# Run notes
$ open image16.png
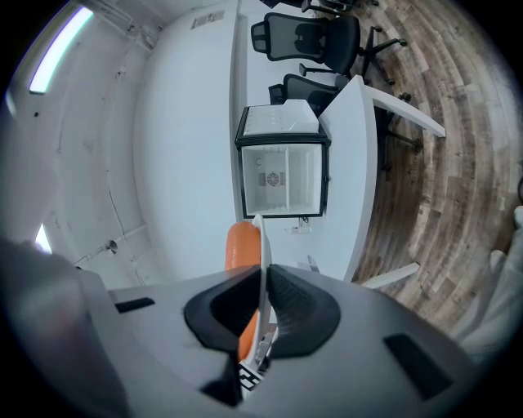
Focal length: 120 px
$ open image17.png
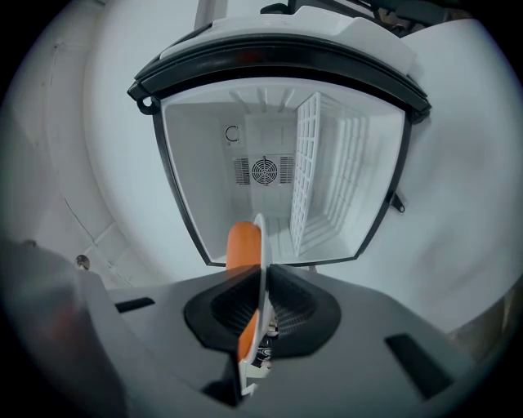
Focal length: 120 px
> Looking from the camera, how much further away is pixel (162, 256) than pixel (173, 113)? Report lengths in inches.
47
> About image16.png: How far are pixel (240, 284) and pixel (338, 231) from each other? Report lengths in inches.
23
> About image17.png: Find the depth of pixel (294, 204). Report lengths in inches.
13
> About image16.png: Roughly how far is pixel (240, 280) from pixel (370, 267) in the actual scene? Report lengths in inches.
63
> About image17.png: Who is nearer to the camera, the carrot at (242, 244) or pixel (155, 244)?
carrot at (242, 244)
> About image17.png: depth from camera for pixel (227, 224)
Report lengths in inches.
16
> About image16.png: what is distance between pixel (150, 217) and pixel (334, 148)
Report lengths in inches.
92
